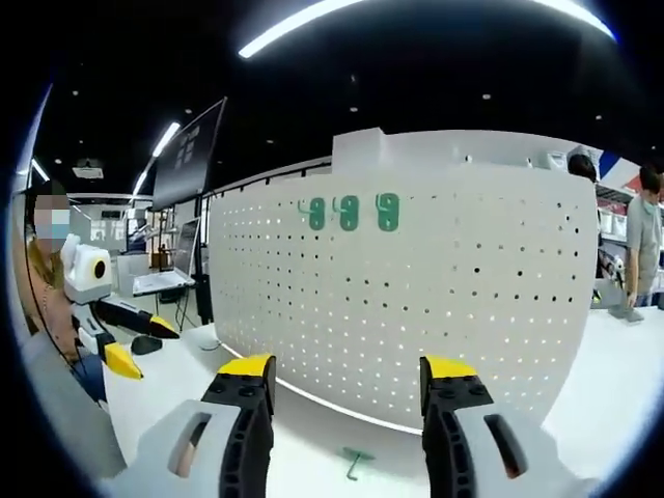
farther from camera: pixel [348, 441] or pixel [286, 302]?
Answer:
Pixel [286, 302].
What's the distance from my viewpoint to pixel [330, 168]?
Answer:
Around 352.0 centimeters.
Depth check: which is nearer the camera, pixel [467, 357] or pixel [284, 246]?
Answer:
Pixel [467, 357].
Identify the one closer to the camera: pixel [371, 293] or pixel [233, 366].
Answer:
Pixel [233, 366].
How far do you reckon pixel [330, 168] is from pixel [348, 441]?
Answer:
Around 372.4 centimeters.
